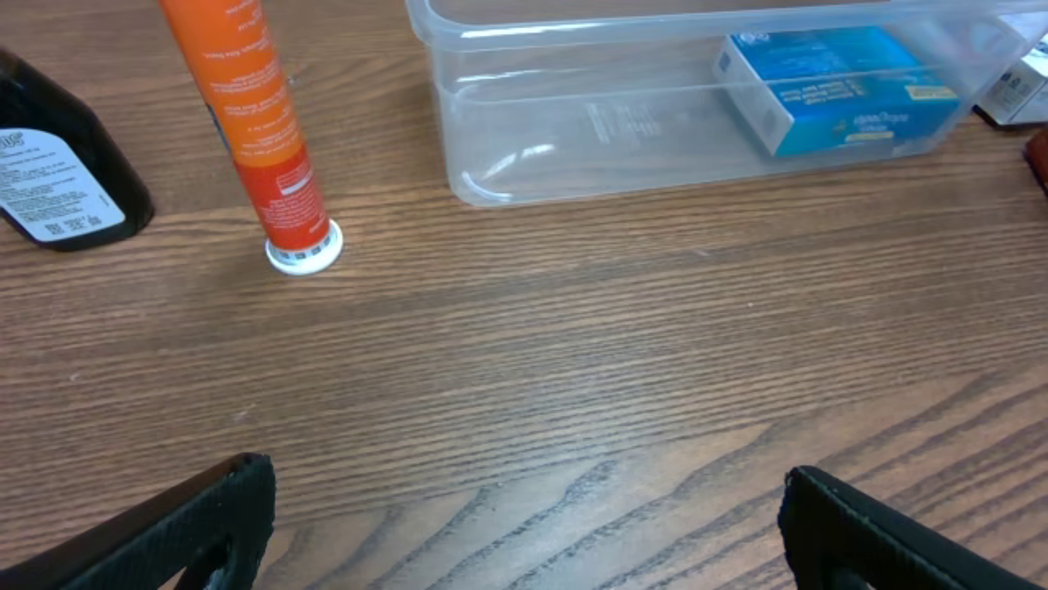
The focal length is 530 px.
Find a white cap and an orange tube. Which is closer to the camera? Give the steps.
White cap: pixel (297, 263), depth ~ 23.7 cm
Orange tube: pixel (220, 27), depth ~ 15.5 cm
Depths: 15.5 < 23.7
Closer to the camera: orange tube
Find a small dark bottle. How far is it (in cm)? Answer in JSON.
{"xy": [74, 195], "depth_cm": 22.3}
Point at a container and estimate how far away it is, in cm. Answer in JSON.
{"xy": [587, 107], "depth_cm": 22.7}
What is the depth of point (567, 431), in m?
0.207
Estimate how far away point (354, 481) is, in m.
0.192
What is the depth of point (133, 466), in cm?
19.0
